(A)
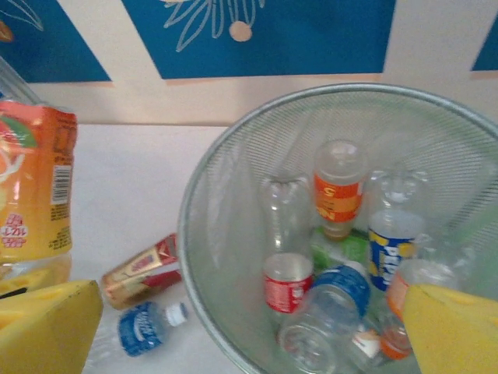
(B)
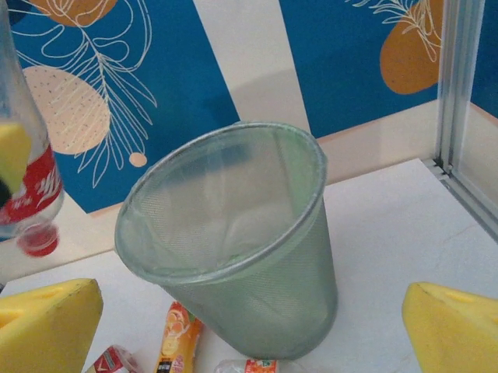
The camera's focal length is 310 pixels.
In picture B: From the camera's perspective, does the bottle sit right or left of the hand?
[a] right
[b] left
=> [b]
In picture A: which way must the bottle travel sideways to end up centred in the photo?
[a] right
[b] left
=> [b]
